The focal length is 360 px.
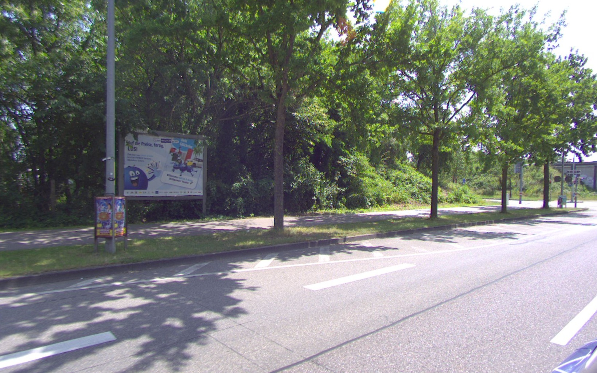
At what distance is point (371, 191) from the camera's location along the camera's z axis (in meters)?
23.8

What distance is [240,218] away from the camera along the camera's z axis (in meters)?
15.3

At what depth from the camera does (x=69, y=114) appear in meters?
10.9

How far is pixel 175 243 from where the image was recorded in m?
8.78

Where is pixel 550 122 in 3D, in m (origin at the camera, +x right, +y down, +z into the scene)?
(15.87, -3.86, 23.97)

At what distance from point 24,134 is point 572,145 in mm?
34596

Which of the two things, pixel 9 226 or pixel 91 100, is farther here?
pixel 91 100

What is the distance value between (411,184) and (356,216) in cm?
1407

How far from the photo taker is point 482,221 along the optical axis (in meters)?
18.1

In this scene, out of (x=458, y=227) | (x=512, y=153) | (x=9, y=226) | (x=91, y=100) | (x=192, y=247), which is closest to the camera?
(x=192, y=247)

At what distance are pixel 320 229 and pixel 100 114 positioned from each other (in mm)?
8168

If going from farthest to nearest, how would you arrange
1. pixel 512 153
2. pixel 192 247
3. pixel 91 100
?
pixel 512 153
pixel 91 100
pixel 192 247

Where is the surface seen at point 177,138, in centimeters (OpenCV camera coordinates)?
(-534, -203, 1567)

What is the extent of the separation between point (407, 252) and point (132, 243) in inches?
268

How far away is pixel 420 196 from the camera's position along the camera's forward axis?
1197 inches

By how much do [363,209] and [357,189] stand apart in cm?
226

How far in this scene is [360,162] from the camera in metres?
23.4

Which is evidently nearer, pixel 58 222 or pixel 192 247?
pixel 192 247

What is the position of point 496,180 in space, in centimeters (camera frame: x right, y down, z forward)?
(4342, -133, 8265)

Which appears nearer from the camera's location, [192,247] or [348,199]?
[192,247]

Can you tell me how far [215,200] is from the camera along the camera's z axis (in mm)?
17346

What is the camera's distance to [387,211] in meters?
22.0

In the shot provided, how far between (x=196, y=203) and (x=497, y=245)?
12.0 metres
